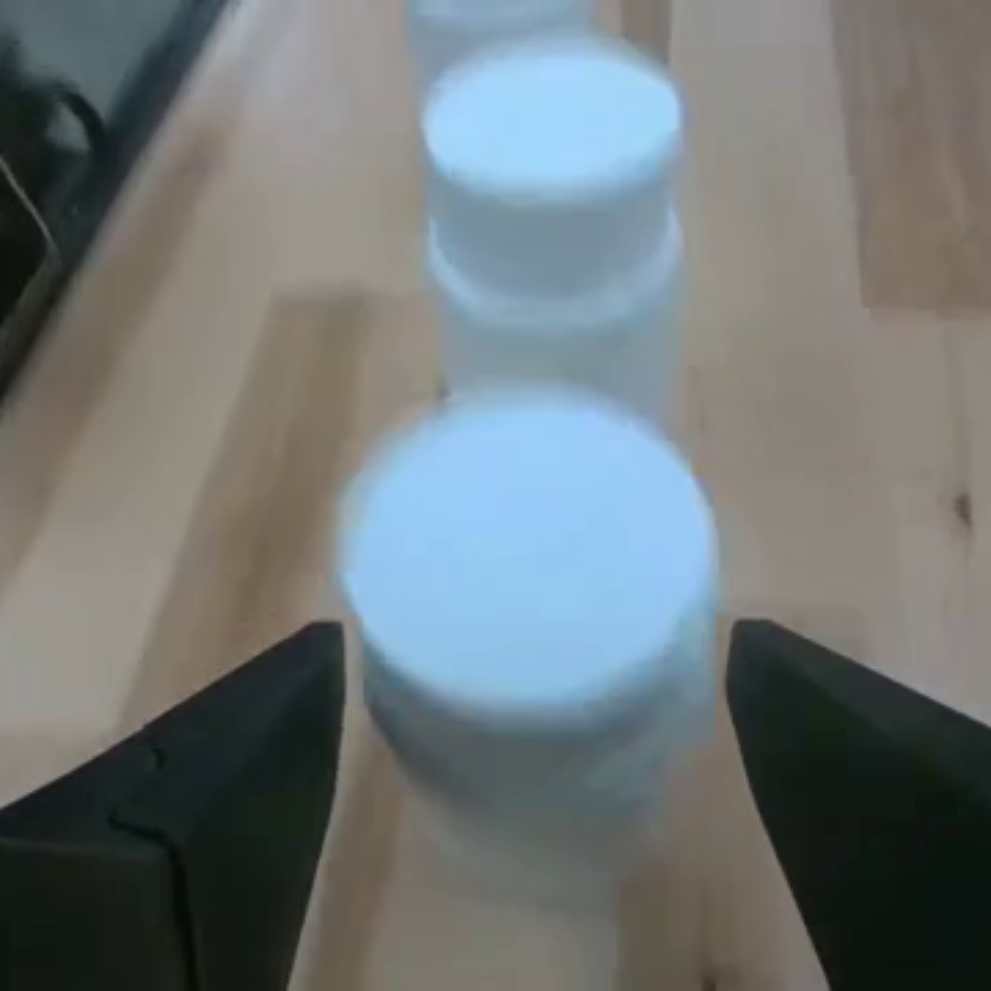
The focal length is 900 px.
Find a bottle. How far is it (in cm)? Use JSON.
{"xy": [527, 568], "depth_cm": 9.0}
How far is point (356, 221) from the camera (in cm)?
22.3
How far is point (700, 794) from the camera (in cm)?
13.7
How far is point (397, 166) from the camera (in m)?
0.233
